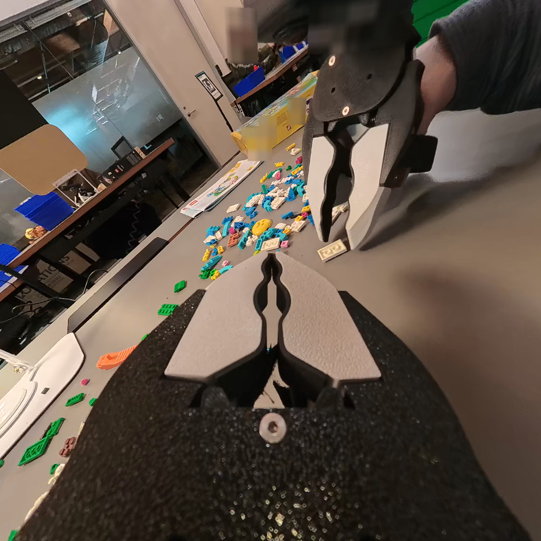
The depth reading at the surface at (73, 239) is 4.4 feet.
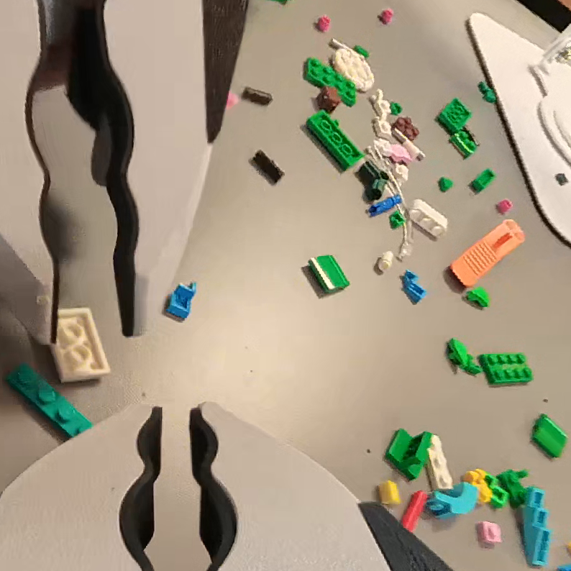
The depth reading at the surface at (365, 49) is 1.4 feet.
